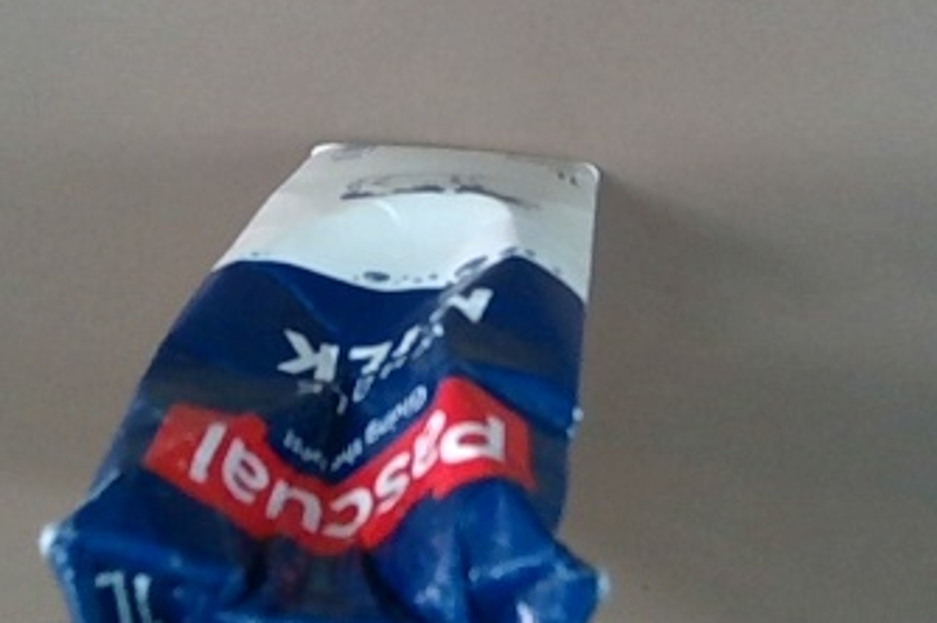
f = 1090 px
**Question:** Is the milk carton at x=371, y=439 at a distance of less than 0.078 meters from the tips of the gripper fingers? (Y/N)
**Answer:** Y.

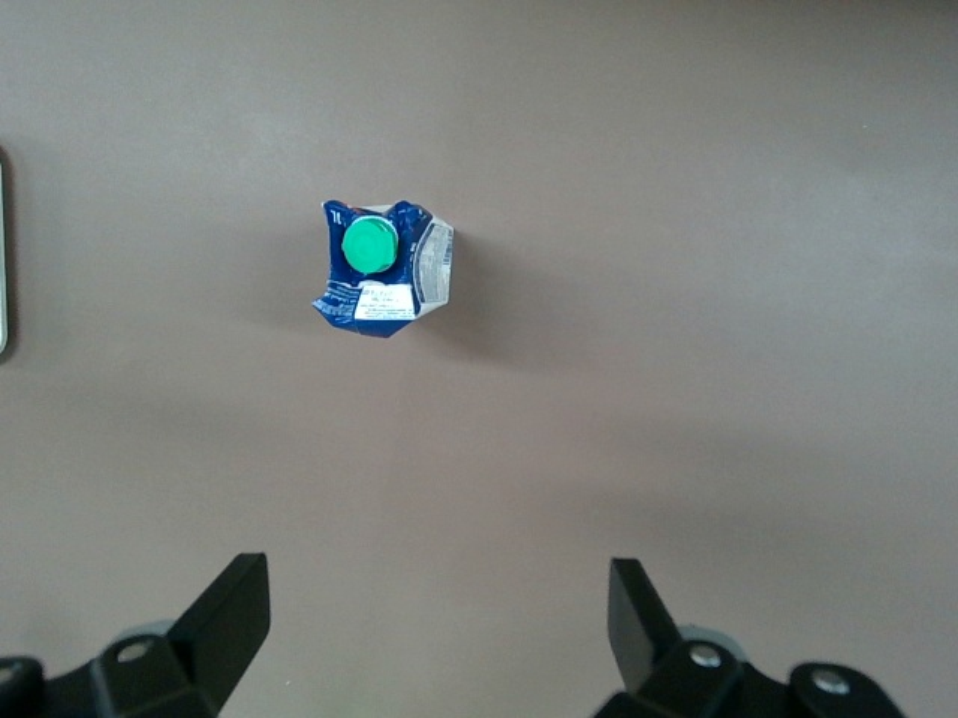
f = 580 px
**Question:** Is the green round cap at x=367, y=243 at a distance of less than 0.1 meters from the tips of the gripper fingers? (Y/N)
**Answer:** N.

